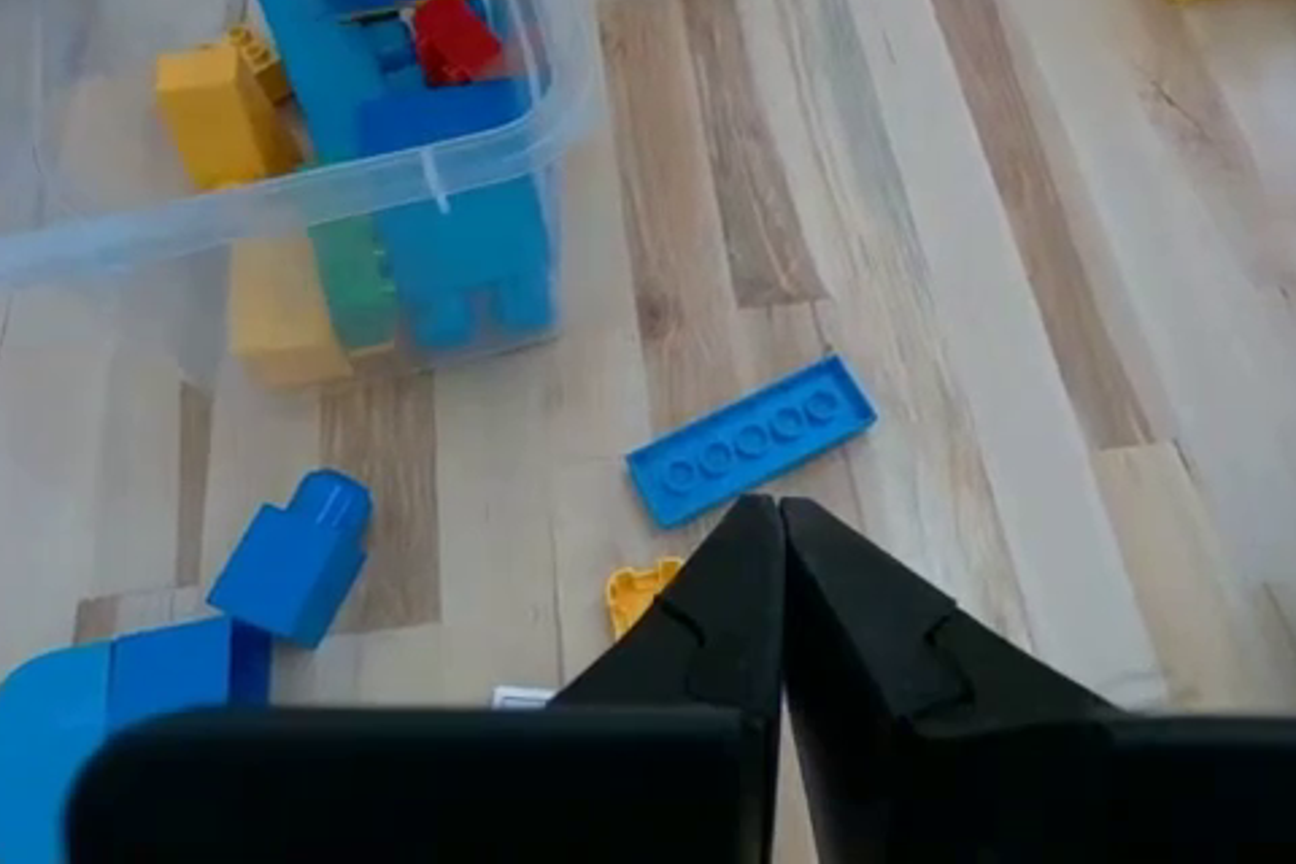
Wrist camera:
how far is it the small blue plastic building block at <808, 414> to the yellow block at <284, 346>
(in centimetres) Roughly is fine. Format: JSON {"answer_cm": 20}
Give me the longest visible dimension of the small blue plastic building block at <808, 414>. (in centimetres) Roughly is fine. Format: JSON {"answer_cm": 10}
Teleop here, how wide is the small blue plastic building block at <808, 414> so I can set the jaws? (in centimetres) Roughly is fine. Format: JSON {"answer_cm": 3}
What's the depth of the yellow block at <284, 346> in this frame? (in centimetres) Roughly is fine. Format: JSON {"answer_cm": 33}
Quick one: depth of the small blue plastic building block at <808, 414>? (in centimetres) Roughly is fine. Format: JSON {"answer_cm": 35}
